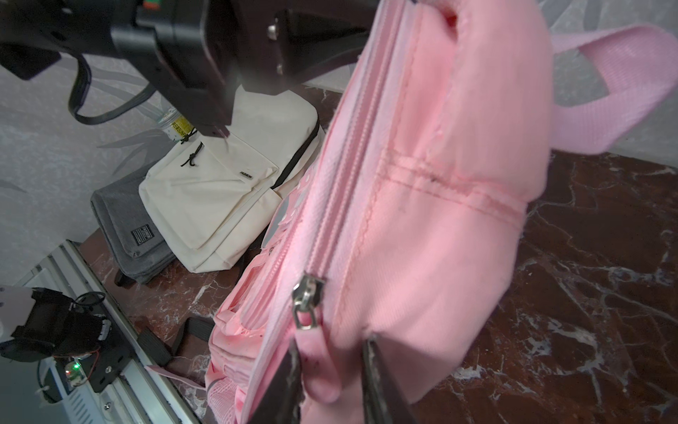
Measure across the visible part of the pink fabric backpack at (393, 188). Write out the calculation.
Real span ≈ 8.6 cm
Endpoints: (326, 136), (510, 279)
Span in pixels = √((510 − 326)² + (279 − 136)²) = 233 px
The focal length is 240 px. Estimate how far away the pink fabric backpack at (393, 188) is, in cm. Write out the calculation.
Depth = focal length × real span / span in pixels = 240 × 8.6 / 233 = 8.9 cm
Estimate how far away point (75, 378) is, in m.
0.409
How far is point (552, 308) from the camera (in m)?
0.333
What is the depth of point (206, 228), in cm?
45.5
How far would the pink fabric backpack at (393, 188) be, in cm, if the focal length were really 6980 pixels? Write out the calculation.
Depth = focal length × real span / span in pixels = 6980 × 8.6 / 233 = 257.6 cm
